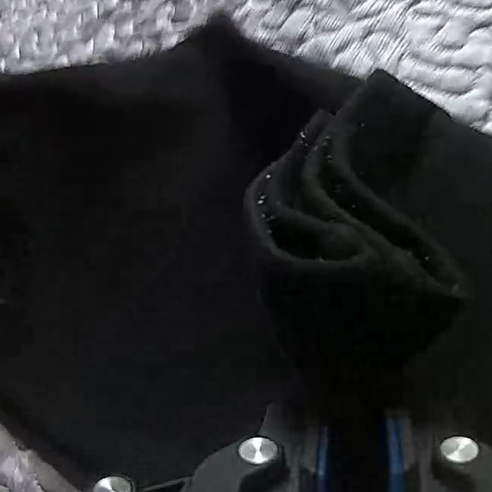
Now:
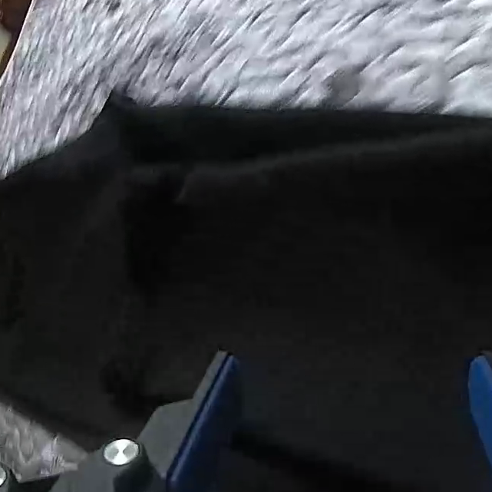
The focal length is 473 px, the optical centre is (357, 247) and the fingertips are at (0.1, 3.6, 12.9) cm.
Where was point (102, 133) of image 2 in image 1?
[185, 64]
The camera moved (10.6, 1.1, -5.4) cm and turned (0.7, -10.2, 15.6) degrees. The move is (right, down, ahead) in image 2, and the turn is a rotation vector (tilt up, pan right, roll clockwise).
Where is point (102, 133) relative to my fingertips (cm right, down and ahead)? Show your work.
In image 1: (185, 64)
Lens distortion: too large to triangulate
Depth by eye ≈ 28.0 cm
Right of the camera ≈ -17.3 cm
Down from the camera ≈ -7.8 cm
Offset = (right, down, depth) - fingertips = (-17.3, -7.8, 28.0) - (0.1, 3.6, 12.9) = (-17.4, -11.4, 15.1) cm
Between the fingers? no
